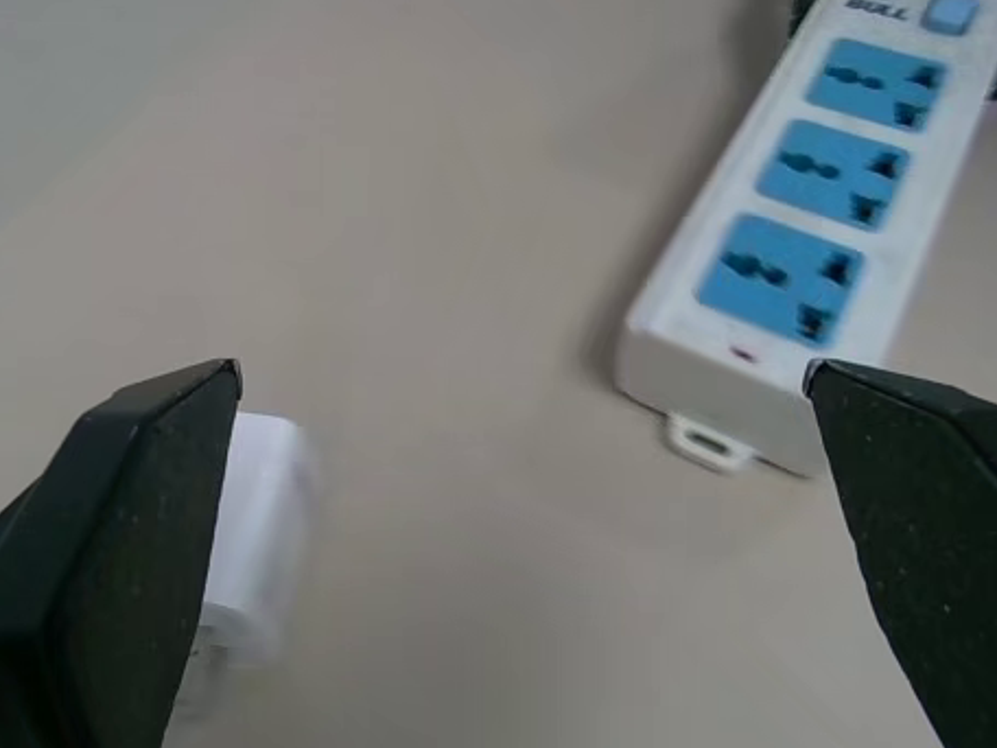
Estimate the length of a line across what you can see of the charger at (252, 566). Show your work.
Real size ≈ 5.7 cm
Endpoints: (230, 672), (283, 419)
Apparent size = √((283 − 230)² + (672 − 419)²) = 258 px
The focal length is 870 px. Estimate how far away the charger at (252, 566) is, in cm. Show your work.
Distance from the camera = focal length × real size ÷ apparent size = 870 × 5.7 ÷ 258 = 19.2 cm
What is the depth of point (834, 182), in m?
0.225
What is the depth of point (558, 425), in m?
0.225
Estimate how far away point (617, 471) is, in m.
0.215
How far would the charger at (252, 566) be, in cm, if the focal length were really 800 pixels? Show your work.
Distance from the camera = focal length × real size ÷ apparent size = 800 × 5.7 ÷ 258 = 17.7 cm
